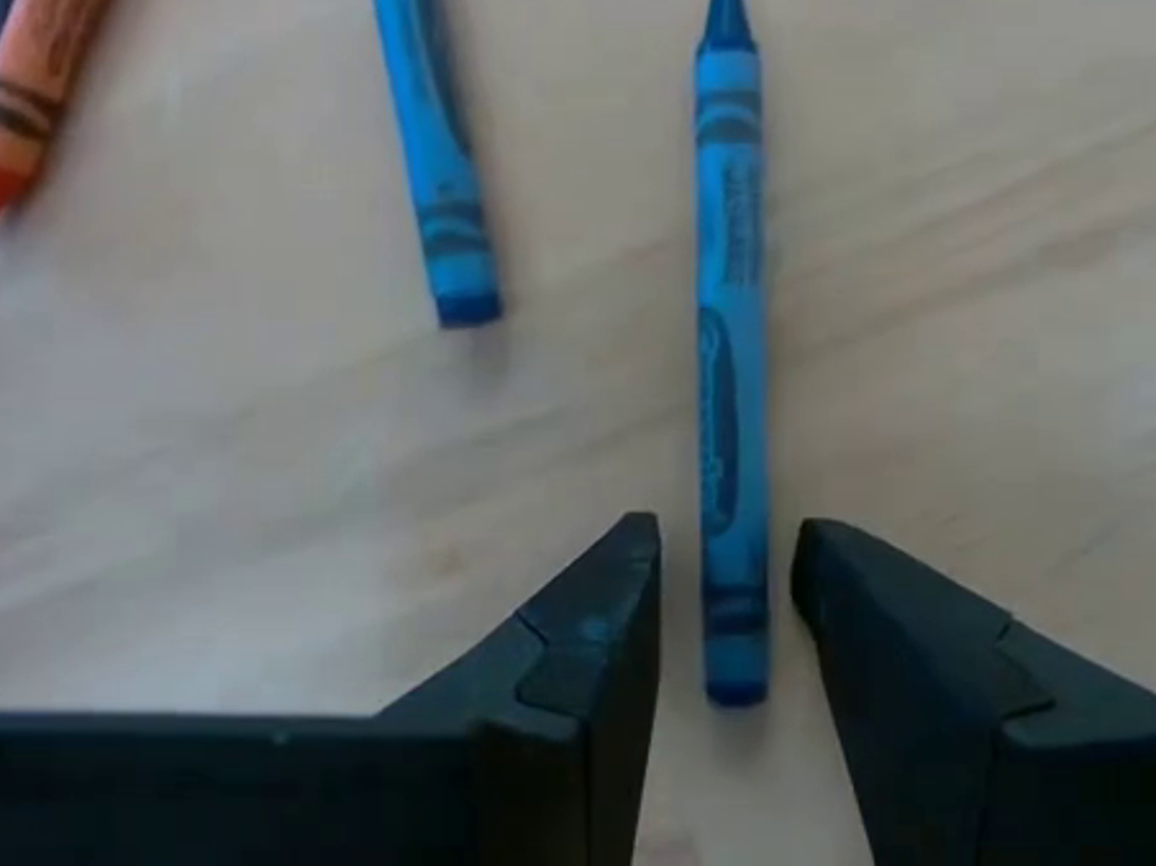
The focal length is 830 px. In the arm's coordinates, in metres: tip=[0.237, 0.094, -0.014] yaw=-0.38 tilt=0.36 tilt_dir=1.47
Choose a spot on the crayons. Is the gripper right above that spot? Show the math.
Crayons: pixel (8, 60)
Spot straight below the gripper: (751, 556)
Error right in the image ≈ -0.101 m
Error up in the image ≈ 0.066 m
Image right, in the arm's axes = (cos(yaw), sin(yaw)) = (cos(-0.38), sin(-0.38)) = (0.929, -0.371)
Image up, in the arm's axes = (-sin(yaw), cos(yaw)) = (0.371, 0.929)
Move = error right · image right + error up · image up = -0.101 · (0.929, -0.371) + 0.066 · (0.371, 0.929) = (-0.069, 0.099) m
Target = tip + move = (0.237, 0.094) + (-0.069, 0.099) = (0.168, 0.193) m
Distance to move = √((-0.069)² + 0.099²) = 0.121 m
Lined up (within 0.02 m)? 0.121 ≥ 0.02, so no
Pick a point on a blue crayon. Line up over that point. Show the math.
Blue crayon: pixel (729, 326)
Spot straight below the gripper: (751, 556)
Error right in the image ≈ -0.002 m
Error up in the image ≈ 0.029 m
Image right, in the arm's axes = (cos(yaw), sin(yaw)) = (cos(-0.38), sin(-0.38)) = (0.929, -0.371)
Image up, in the arm's axes = (-sin(yaw), cos(yaw)) = (0.371, 0.929)
Move = error right · image right + error up · image up = -0.002 · (0.929, -0.371) + 0.029 · (0.371, 0.929) = (0.009, 0.028) m
Target = tip + move = (0.237, 0.094) + (0.009, 0.028) = (0.246, 0.122) m
Distance to move = √(0.009² + 0.028²) = 0.029 m
Already lined up (within 0.02 m)? 0.029 ≥ 0.02, so no
